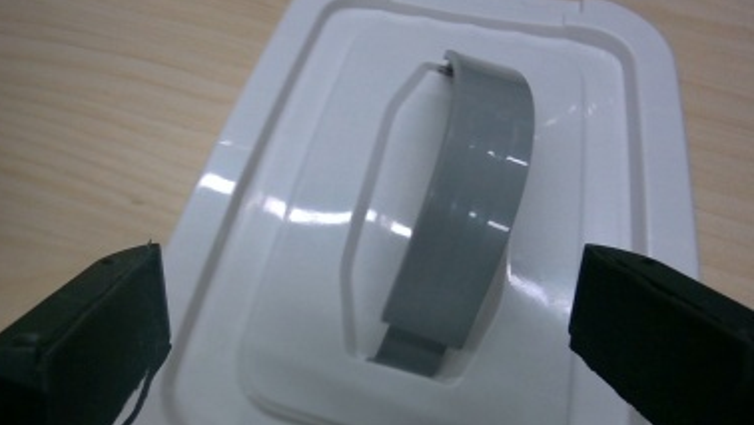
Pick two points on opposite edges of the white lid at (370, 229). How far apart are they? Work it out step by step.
Actual span: about 18.4 cm
Edges: (176, 229), (695, 229)
Apparent span = 695 - 176 = 519 px
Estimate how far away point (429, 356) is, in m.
0.126
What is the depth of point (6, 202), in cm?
17.3
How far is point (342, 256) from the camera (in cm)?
15.7
